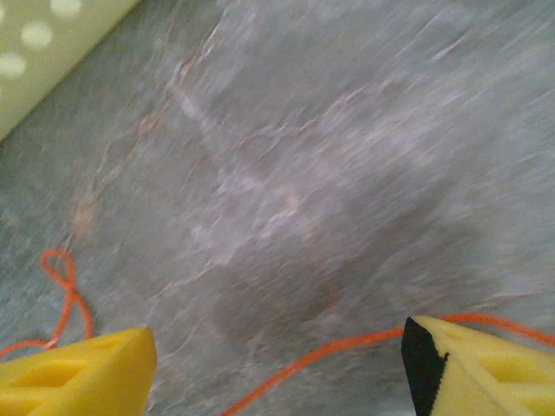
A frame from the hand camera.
Who's farther from the camera here, the spot at (64, 188) or the spot at (434, 145)?
The spot at (64, 188).

Find the distance between the spot at (509, 330) and the camera.
Its depth is about 91 mm.

What's the z-distance of the spot at (284, 297) from the camera?
Roughly 109 mm.

Along the viewing direction, how far away is the spot at (492, 97)?
It's about 91 mm away.

How far from the camera would you say the spot at (524, 263) is?
90 mm, roughly.

Give me the range from the camera to the spot at (444, 334).
About 78 mm from the camera.

